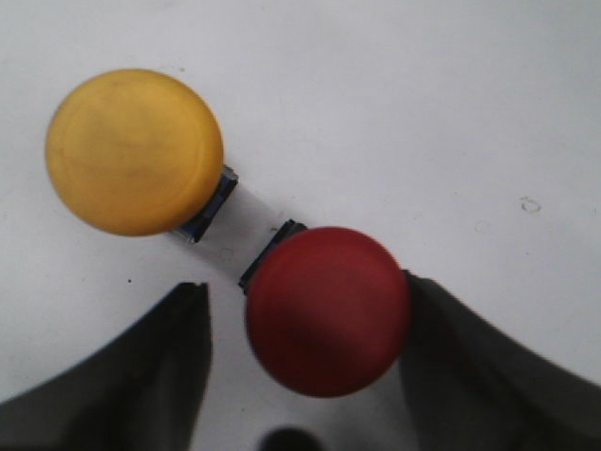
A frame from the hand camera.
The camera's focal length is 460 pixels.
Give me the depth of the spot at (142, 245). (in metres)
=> 0.175 metres
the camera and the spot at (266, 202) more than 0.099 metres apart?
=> yes
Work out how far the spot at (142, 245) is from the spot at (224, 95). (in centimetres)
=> 6.6 centimetres
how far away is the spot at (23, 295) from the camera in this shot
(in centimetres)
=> 16.9 centimetres
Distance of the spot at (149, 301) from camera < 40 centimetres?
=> yes
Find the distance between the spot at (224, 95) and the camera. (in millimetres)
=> 182 millimetres
